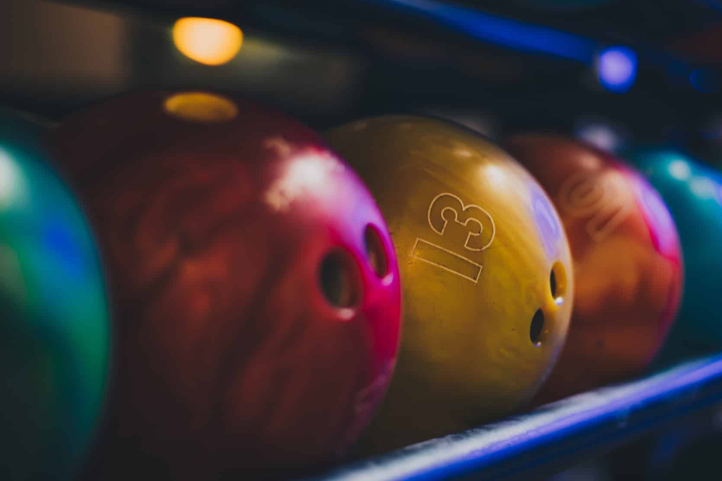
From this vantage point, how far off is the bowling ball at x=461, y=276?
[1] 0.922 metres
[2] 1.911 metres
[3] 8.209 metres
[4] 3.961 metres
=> 1
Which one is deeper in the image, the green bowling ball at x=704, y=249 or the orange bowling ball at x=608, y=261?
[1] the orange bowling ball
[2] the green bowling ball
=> 2
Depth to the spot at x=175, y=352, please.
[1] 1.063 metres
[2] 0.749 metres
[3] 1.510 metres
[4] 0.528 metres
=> 2
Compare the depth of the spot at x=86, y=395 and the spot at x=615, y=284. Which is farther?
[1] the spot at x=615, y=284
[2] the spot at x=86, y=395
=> 1
